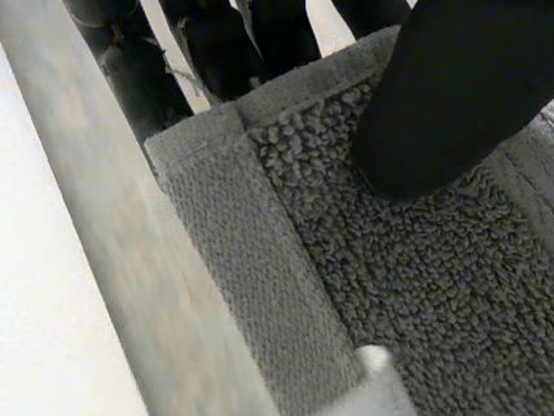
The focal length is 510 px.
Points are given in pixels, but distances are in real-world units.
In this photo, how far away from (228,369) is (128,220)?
0.808ft

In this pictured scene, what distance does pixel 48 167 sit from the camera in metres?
0.761

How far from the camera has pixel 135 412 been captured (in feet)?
2.125

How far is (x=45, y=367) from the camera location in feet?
1.950

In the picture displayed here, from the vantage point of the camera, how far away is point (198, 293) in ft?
2.271

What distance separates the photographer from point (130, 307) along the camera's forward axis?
702 millimetres

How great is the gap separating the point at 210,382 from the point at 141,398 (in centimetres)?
8.6

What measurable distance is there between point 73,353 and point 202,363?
152 millimetres

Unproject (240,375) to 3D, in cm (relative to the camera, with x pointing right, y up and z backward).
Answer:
(-4.5, -21.0, -65.7)

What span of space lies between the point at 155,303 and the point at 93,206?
0.168 metres

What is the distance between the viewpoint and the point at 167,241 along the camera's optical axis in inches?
28.16

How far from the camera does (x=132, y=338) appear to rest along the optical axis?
0.689 meters

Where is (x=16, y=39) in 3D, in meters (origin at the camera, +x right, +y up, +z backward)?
(-0.407, 0.265, -0.828)

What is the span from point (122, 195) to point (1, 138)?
172 millimetres

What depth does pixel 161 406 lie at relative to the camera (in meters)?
0.664

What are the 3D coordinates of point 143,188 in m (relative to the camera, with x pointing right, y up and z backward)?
(-0.187, 0.028, -0.740)

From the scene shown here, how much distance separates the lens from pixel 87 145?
76.9cm
